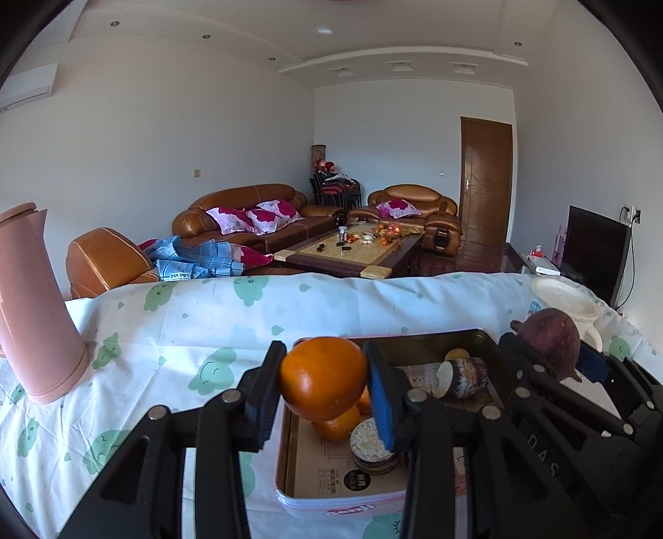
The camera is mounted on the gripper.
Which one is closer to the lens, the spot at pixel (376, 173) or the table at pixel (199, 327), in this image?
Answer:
table at pixel (199, 327)
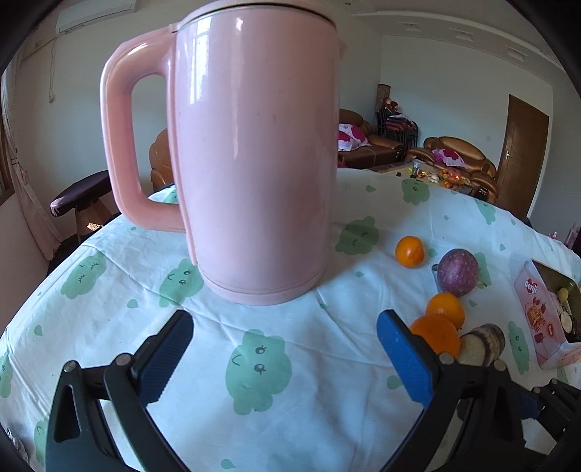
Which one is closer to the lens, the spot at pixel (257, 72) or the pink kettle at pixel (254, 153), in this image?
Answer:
spot at pixel (257, 72)
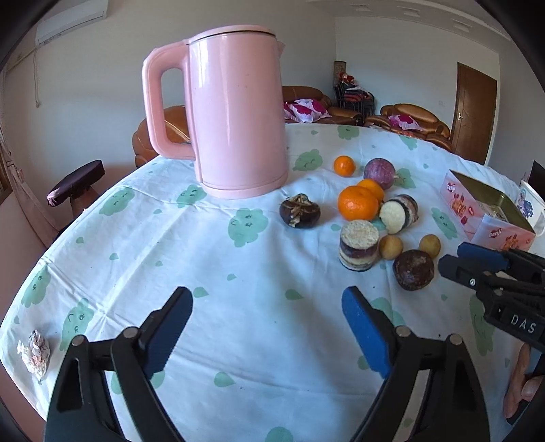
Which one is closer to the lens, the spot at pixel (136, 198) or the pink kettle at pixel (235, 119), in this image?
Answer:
pink kettle at pixel (235, 119)
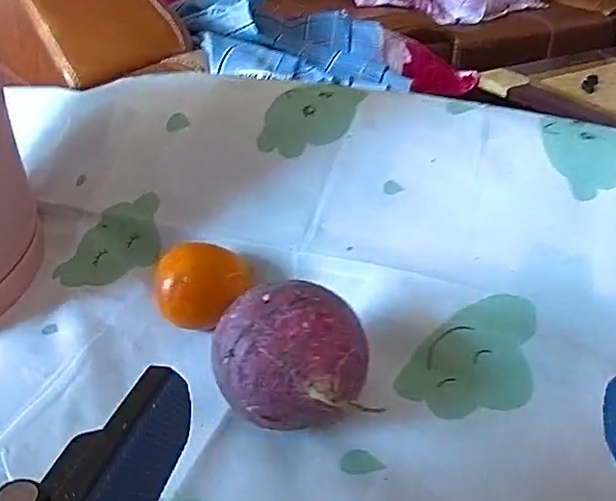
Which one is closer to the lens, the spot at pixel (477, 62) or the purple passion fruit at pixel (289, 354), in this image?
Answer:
purple passion fruit at pixel (289, 354)
